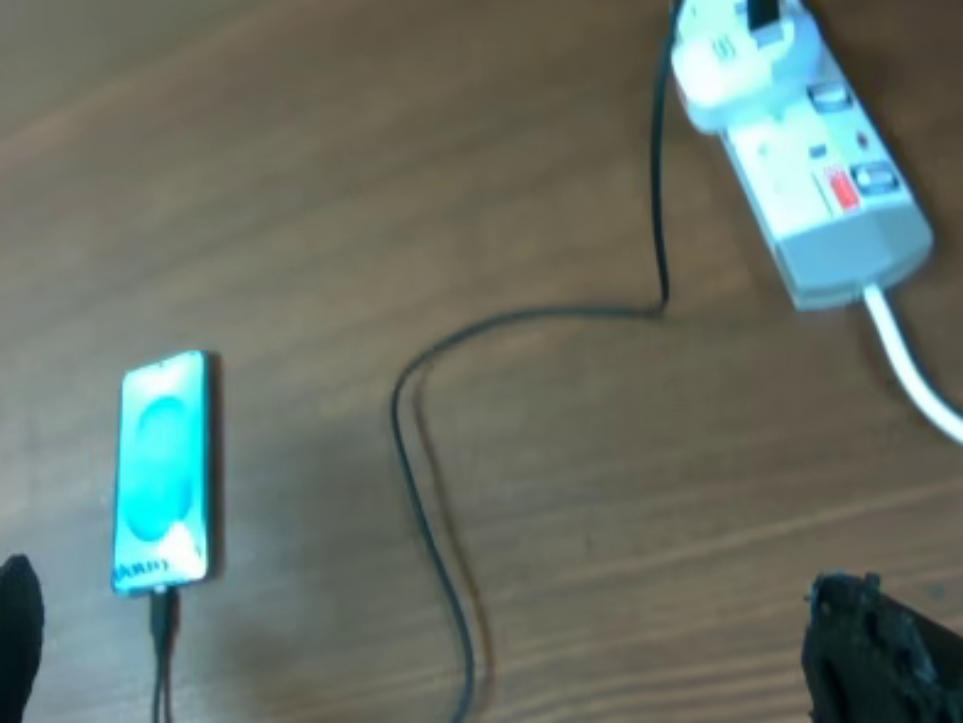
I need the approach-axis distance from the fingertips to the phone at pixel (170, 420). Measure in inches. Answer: 14.0
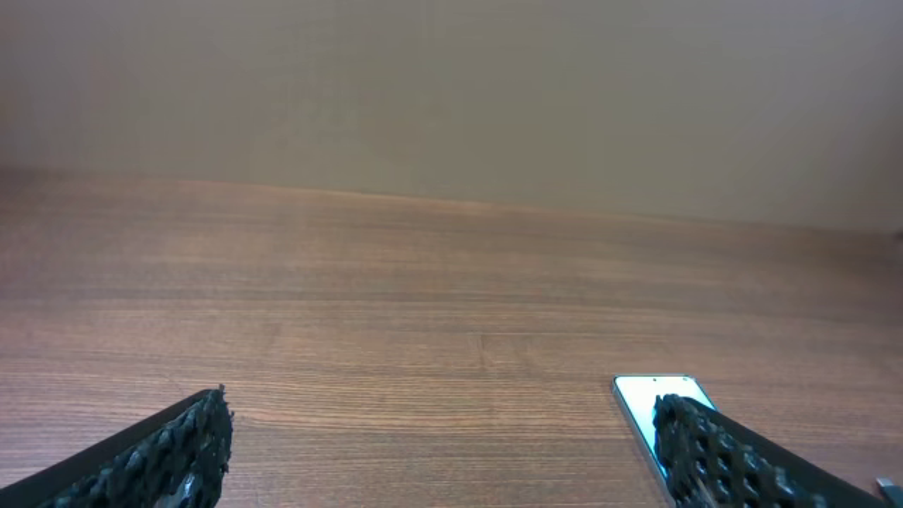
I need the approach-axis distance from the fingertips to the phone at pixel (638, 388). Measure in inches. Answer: 7.7
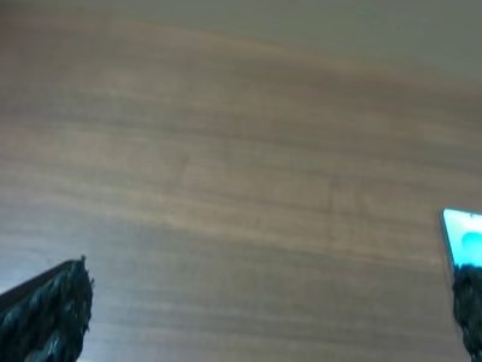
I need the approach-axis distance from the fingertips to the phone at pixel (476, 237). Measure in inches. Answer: 10.2
